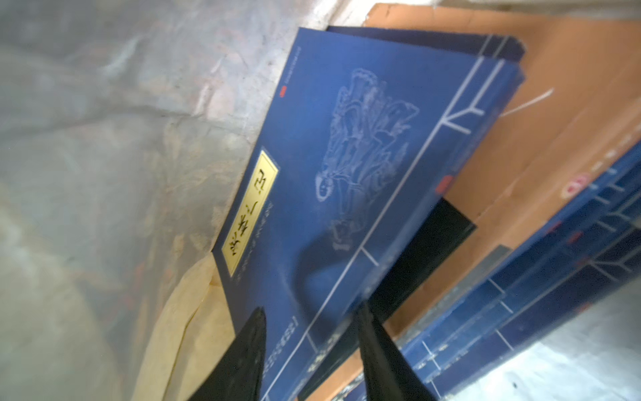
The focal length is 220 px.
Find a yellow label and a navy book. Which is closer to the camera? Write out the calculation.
Yellow label: pixel (265, 170), depth: about 15.6 cm
Navy book: pixel (384, 112), depth: about 9.3 cm
Compare the depths: 9.3 < 15.6
Closer: navy book
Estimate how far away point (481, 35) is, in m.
0.08
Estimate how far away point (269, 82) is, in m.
0.16
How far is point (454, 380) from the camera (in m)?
0.12
